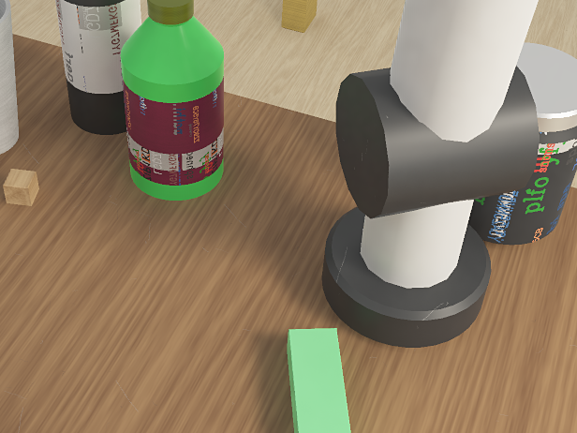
closer to camera: the spot at pixel (x=206, y=188) or the spot at pixel (x=280, y=62)?
=> The spot at pixel (x=206, y=188).
Judging from the image, how far is the block at (x=21, y=186) from the spot at pixel (x=280, y=62)?
=> 179.8 centimeters.
Is the spot at pixel (x=438, y=247) further back in the scene than the spot at pixel (x=222, y=119)? Write 1 for yes and 0 for no.
=> 0
Estimate the distance between the camera and the spot at pixel (x=525, y=203).
=> 64.1 centimeters.
Tell which is farther away: the spot at pixel (x=51, y=36) or the bottle at (x=173, y=100).
=> The spot at pixel (x=51, y=36).
Depth to the block at (x=21, y=186), please.
=> 66.7 centimeters.
The spot at pixel (x=51, y=36) to the bottle at (x=173, y=100), how far?
=> 193.6 centimeters.
What's the range from the camera to the spot at pixel (x=196, y=187)?
=> 68.9 centimeters.
